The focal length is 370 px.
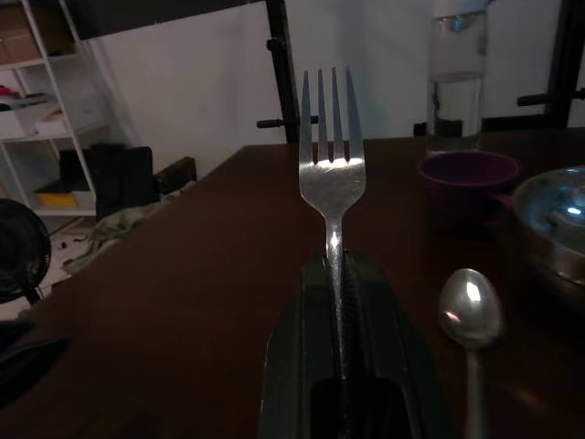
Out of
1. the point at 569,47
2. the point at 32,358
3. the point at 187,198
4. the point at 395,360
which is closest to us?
the point at 395,360

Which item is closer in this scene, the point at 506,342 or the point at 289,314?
the point at 289,314

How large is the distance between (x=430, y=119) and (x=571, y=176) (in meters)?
0.235

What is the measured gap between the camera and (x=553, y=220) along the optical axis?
11.63 inches

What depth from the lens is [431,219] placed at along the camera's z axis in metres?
0.426

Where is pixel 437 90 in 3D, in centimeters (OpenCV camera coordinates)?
(18.8, -16.1, 48.4)

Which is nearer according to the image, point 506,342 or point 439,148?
point 506,342

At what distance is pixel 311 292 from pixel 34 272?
1.317 m

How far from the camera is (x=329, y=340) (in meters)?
0.072

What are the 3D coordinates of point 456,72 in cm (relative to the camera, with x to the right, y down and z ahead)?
(20.5, -17.6, 46.6)

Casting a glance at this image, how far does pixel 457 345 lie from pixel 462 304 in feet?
0.099

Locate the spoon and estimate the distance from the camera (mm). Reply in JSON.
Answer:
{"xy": [470, 320], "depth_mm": 260}

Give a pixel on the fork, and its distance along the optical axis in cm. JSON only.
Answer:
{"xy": [331, 174], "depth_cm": 12.2}

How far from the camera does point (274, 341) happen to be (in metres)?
0.075

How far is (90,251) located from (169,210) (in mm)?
723

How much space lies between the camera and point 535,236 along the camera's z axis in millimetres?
256

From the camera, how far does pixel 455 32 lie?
45.2cm

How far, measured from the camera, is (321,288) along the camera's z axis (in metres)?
0.084

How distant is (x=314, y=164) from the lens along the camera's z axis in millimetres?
125
